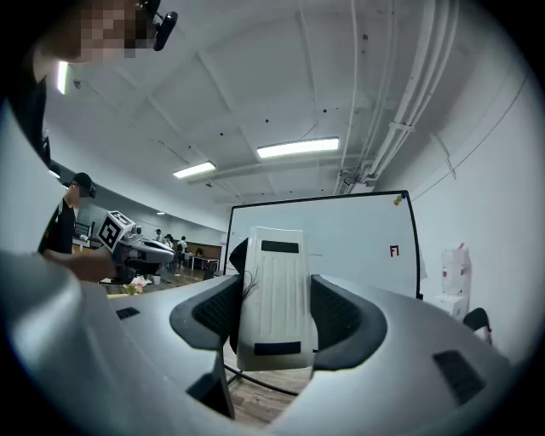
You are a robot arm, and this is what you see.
### Of point <338, 183> and the eraser at <274, 294>, which sits deeper in the scene?
It's point <338, 183>.

### depth from camera for point <277, 148>
About 1.87 meters from the camera.

### Point <180, 208> closer than point <246, 152>? Write 1 for yes and 0 for no.
0

### Give me the range from the camera to point <229, 99>.
Estimated at 1.81 meters.

### Please verify whether the lens is less than 0.039 meters from point <275, 255>. Write 1 for yes and 0 for no.
0

### Taking depth into account, what's the distance between the eraser at <274, 294> and point <277, 148>?
About 2.09 meters.

### Is the camera more than 1.2 meters away from point <232, 100>? Write 1 for yes and 0 for no.
1

### how far away is point <180, 208> from point <338, 183>
5.50 meters or so.

